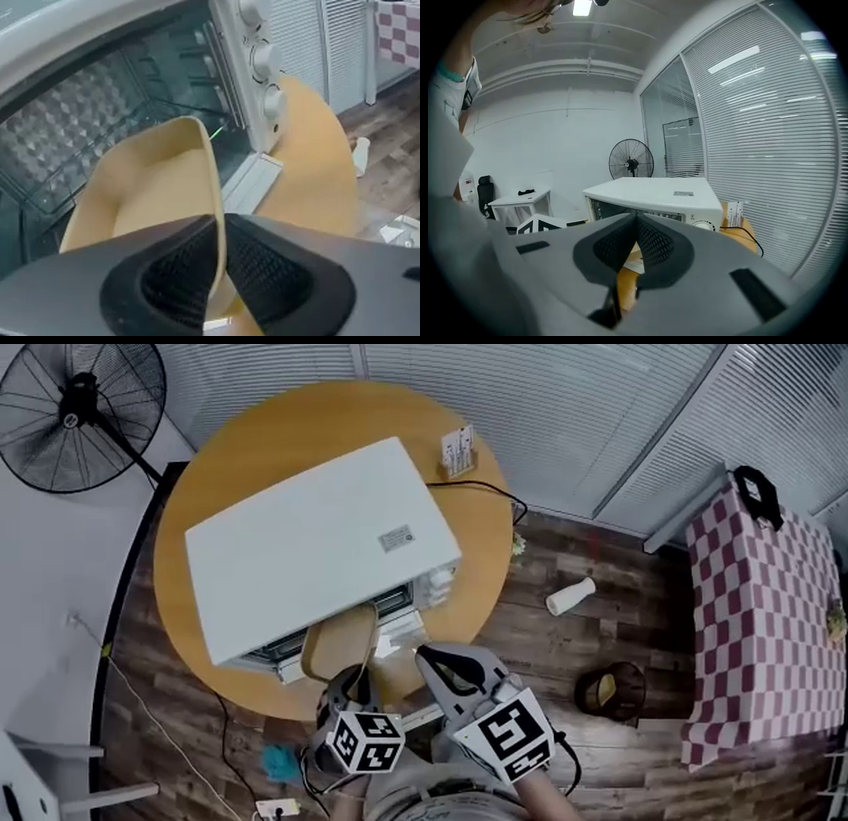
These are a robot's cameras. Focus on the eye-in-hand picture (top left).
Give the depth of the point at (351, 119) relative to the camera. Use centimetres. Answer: ~115.7 centimetres
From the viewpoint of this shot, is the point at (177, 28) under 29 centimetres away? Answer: Yes
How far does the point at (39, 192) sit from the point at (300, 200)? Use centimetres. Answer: ~40.7 centimetres
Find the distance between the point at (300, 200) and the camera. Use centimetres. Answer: ~25.1 centimetres
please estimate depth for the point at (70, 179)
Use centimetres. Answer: ~33.7 centimetres
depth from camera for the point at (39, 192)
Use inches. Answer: ~12.0 inches
